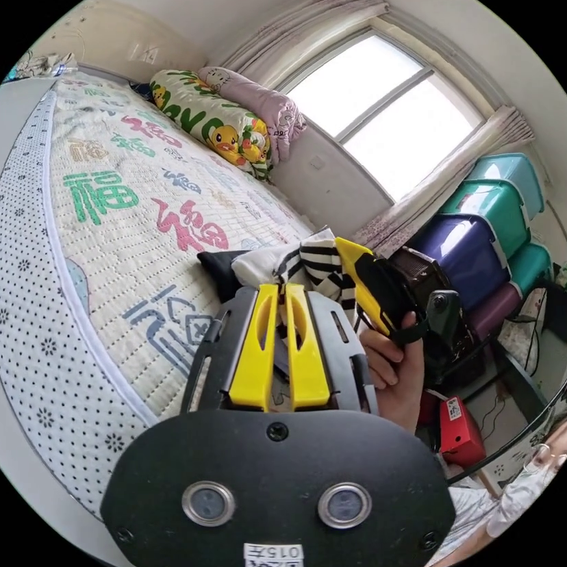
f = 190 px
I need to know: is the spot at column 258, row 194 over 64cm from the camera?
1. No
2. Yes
2
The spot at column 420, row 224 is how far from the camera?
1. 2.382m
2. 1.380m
2
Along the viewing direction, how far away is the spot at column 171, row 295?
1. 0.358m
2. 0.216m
2
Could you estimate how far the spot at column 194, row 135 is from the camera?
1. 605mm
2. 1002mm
2
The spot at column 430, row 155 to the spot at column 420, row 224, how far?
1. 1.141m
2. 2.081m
1
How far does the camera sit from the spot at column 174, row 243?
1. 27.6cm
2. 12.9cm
1
